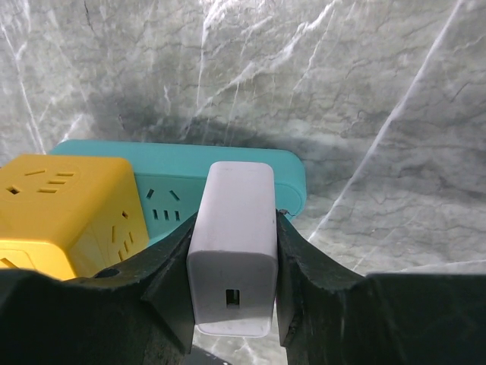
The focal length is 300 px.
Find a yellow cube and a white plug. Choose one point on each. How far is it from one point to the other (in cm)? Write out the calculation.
Yellow cube: pixel (71, 216), depth ≈ 11.1 cm
White plug: pixel (231, 256), depth ≈ 9.8 cm
Offset in the image plane ≈ 6.2 cm
Depth offset = 11.1 - 9.8 = 1.3 cm
Straight-line distance = sqrt(offset in the image plane^2 + depth offset^2) = sqrt(6.2^2 + 1.3^2) = 6.3 cm
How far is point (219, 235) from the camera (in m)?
0.103
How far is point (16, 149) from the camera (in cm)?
34.6
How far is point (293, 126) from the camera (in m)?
0.165
